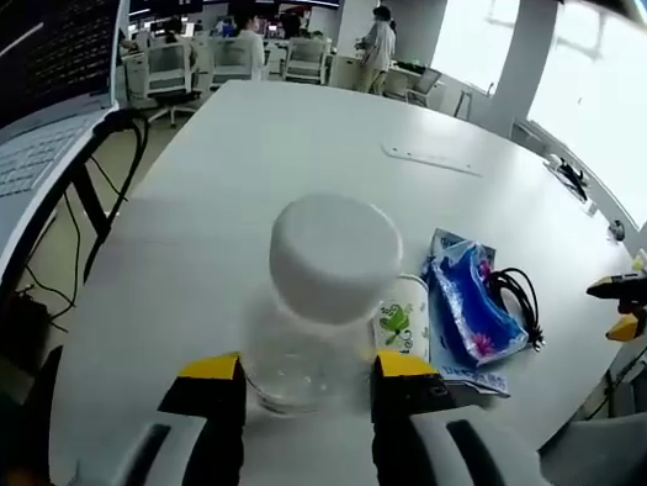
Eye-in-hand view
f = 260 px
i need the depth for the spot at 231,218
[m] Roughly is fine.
Looks like 0.30 m.
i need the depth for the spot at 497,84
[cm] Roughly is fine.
Roughly 225 cm.
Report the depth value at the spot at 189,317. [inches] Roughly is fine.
It's about 8 in away.
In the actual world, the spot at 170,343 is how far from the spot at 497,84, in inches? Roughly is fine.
About 147 in, straight-line.
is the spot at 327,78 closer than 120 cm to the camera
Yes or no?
no
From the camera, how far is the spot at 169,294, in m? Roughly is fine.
Depth: 0.22 m.
